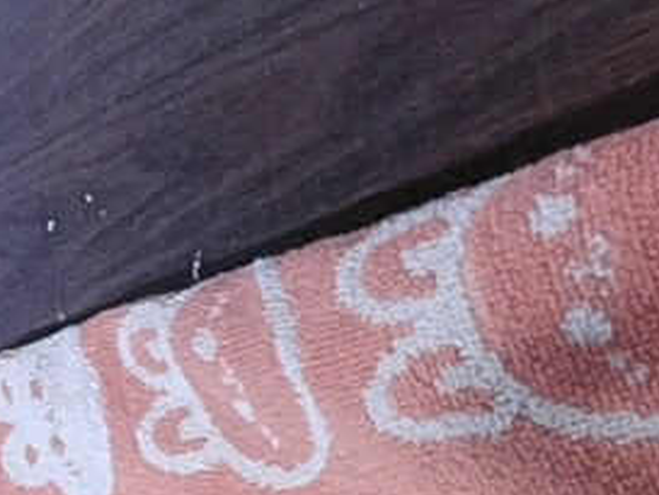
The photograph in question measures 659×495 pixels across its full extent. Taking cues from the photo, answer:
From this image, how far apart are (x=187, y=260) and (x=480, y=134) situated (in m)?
0.080

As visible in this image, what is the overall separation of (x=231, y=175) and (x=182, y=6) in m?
0.046

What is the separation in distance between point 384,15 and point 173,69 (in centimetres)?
6.3

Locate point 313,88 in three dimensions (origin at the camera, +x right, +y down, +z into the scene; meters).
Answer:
(-0.003, -0.031, 0.162)

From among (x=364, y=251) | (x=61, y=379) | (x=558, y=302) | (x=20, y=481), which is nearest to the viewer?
(x=558, y=302)

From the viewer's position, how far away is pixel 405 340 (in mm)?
125

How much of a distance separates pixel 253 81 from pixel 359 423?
0.078 metres

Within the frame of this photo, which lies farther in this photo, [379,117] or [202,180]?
[202,180]

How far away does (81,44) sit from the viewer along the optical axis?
8.68 inches

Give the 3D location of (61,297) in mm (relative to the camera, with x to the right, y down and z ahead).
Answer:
(-75, 15, 224)

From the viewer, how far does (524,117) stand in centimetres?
13.2

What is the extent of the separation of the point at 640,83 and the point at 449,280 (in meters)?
0.043

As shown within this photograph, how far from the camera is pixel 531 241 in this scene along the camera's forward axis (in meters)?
0.110

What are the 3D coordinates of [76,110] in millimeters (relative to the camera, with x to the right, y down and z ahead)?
(-71, -36, 220)

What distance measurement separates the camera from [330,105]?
0.159 m

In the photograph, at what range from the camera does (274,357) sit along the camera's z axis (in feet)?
0.476

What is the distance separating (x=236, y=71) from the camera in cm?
17.7

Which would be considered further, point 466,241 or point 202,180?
point 202,180

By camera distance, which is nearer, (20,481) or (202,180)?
(202,180)

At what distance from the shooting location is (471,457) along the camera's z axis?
12.1 centimetres

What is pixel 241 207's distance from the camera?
0.576ft

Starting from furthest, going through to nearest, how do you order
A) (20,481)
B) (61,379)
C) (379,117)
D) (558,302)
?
(20,481) → (61,379) → (379,117) → (558,302)

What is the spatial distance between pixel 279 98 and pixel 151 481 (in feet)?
0.296
